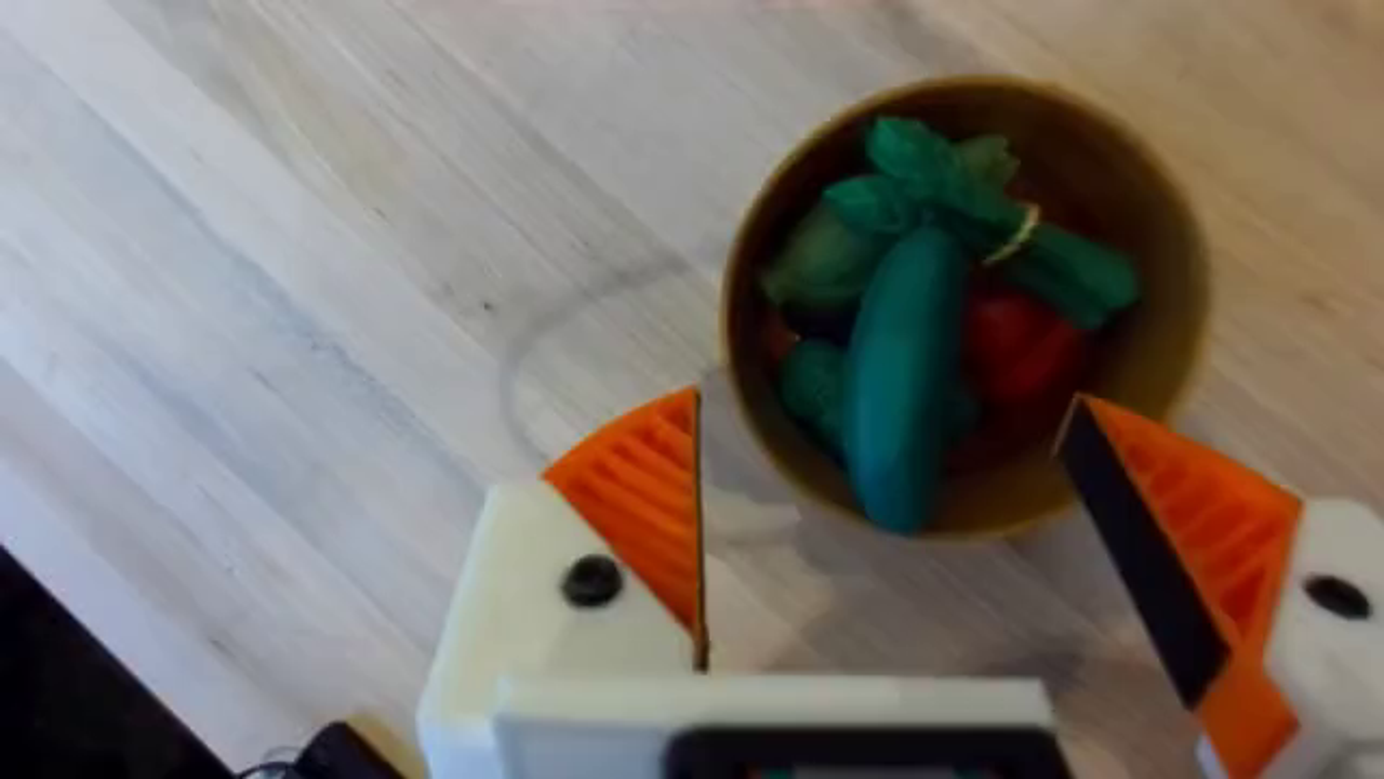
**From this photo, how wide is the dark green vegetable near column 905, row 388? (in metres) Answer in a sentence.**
The dark green vegetable near column 905, row 388 is approximately 0.033 metres in width.

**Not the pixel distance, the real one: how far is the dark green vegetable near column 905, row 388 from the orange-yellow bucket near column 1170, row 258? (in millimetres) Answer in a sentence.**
Between the dark green vegetable near column 905, row 388 and the orange-yellow bucket near column 1170, row 258, the distance is 95 millimetres.

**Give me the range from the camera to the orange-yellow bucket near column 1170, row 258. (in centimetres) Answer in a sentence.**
The camera sees the orange-yellow bucket near column 1170, row 258 at a depth of 23.5 centimetres.

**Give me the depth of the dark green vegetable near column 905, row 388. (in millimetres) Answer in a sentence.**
Looking through the camera, the dark green vegetable near column 905, row 388 is about 215 millimetres away.

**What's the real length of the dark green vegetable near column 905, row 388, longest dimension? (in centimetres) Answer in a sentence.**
The physical length of the dark green vegetable near column 905, row 388 comes to roughly 8.7 centimetres.

